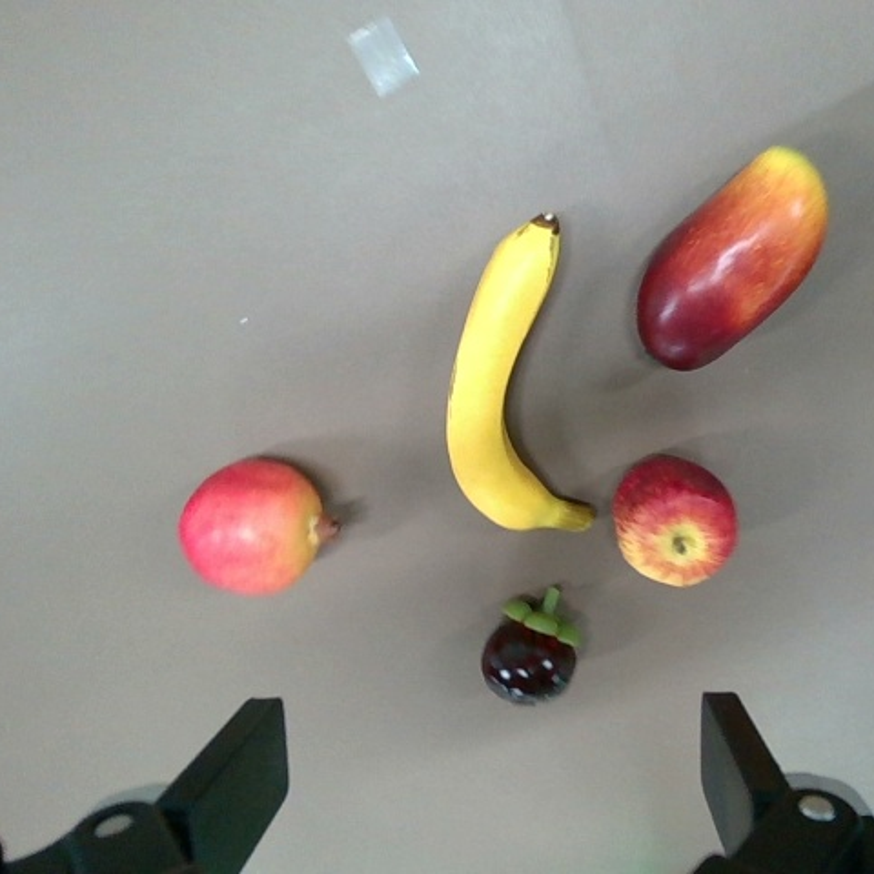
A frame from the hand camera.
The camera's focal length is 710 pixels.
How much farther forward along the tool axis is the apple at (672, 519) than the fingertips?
0.226 metres or so.

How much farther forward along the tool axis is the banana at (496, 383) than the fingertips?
0.231 metres or so.

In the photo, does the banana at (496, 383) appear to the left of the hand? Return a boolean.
True

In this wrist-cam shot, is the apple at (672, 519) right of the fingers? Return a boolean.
True

